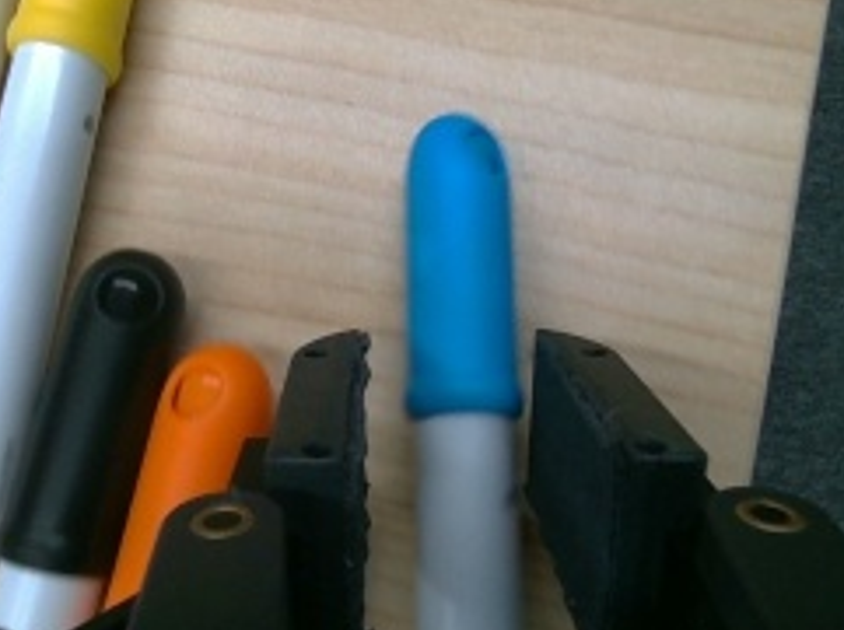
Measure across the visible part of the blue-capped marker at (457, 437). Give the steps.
True size ~ 1.2 cm
Edges: (418, 438), (513, 437)
Size in the image = sqrt((513 - 418)**2 + (438 - 437)**2) = 95 px
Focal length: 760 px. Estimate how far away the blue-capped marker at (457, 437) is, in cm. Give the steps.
Distance from the camera = focal length * true size / size in the image = 760 * 1.2 / 95 = 9.6 cm
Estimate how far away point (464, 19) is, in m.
0.13
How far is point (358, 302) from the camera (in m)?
0.12
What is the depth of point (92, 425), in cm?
10.7
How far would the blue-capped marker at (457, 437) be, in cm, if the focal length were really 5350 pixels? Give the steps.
Distance from the camera = focal length * true size / size in the image = 5350 * 1.2 / 95 = 67.6 cm
